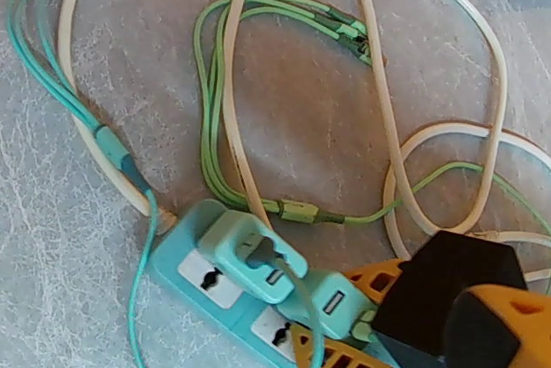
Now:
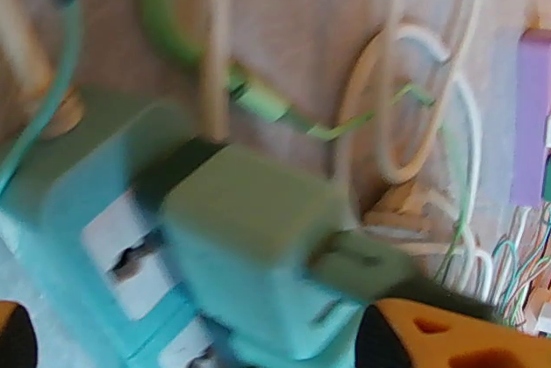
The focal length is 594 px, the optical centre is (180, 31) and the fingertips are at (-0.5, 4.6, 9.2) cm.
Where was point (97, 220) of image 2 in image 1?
[184, 261]
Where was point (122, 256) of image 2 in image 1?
[205, 277]
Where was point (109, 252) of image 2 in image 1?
[197, 276]
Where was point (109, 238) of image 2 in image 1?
[195, 269]
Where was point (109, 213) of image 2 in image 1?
[190, 258]
